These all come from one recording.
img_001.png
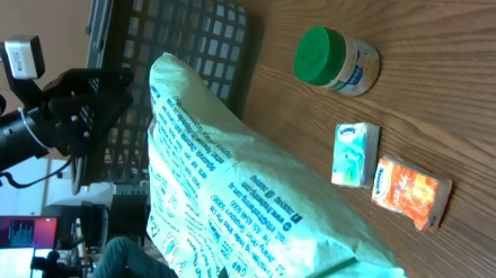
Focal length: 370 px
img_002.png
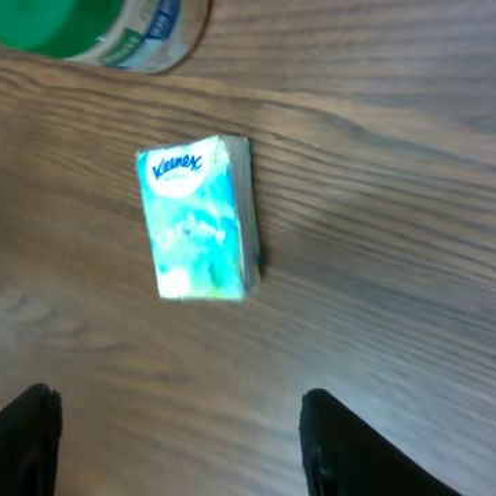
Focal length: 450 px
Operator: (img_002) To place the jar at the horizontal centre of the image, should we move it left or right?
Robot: Right
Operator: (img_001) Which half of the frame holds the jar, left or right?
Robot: Right
